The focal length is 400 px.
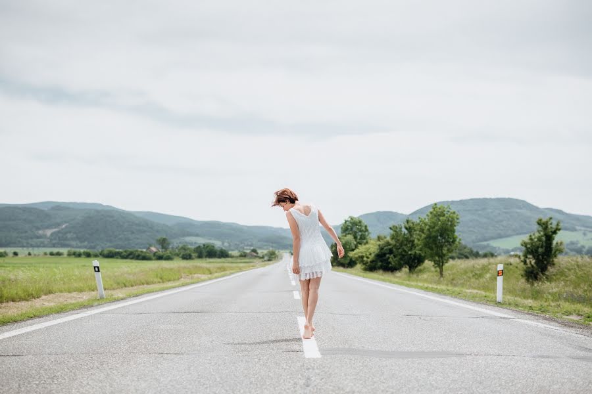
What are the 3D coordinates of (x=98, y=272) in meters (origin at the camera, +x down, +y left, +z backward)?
(2.25, 5.86, -11.76)

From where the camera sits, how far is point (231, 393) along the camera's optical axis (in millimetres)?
3160

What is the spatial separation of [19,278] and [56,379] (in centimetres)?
1167

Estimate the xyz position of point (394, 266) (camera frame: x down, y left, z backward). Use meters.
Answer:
(7.19, -10.16, -40.72)

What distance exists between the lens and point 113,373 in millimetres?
3701

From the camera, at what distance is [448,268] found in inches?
1345

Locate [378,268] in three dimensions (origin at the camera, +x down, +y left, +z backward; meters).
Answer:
(8.11, -9.38, -45.06)

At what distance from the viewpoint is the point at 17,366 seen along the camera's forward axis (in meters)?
3.90

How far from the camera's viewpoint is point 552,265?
18.7 meters

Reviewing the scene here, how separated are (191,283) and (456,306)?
44.0ft

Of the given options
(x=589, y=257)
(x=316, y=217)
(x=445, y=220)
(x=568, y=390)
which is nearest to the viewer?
(x=568, y=390)

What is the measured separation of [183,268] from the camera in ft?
97.8

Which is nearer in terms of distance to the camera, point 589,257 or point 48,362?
point 48,362

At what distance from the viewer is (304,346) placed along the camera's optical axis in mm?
4766

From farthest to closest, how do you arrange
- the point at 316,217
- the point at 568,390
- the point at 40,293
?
the point at 40,293 > the point at 316,217 > the point at 568,390

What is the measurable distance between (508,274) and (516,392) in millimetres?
25618

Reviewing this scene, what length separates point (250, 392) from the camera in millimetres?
3174

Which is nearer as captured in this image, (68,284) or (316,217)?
(316,217)

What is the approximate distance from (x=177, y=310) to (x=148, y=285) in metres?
11.8

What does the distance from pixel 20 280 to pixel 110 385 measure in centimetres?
1200

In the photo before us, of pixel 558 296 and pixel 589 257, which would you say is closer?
pixel 558 296

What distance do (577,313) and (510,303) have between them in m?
1.87

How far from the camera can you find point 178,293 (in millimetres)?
12883
